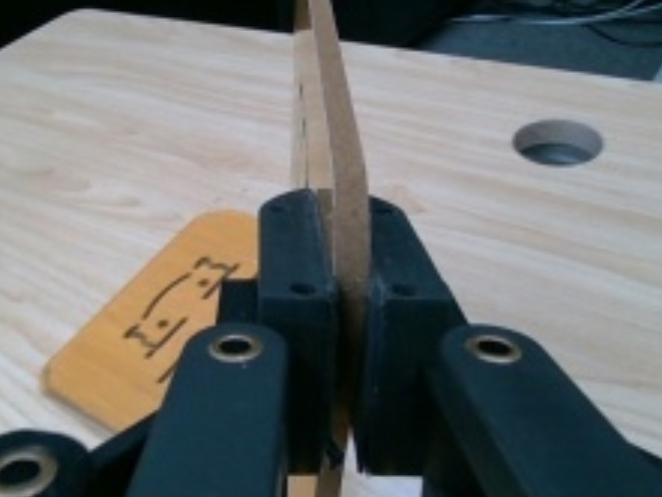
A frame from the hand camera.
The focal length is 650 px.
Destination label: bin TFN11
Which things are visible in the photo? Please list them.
Gripper jaws, thin brown board, orange-yellow panel with black markings, wood-grain table, cables

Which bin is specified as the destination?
Bin TFN11

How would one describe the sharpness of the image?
Somewhat soft and low in resolution

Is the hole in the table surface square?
No, the hole in the table surface is round.

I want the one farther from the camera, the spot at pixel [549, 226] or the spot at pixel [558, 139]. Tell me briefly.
The spot at pixel [558, 139], I'd say.

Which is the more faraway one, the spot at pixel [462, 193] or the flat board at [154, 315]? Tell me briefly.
I think the spot at pixel [462, 193].

